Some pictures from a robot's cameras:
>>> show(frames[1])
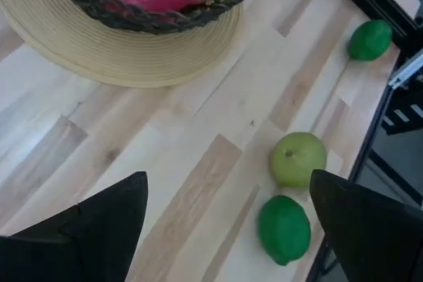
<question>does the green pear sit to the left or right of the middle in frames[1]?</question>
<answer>right</answer>
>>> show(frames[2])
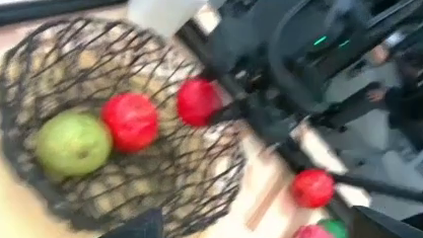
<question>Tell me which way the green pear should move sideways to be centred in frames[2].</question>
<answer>right</answer>
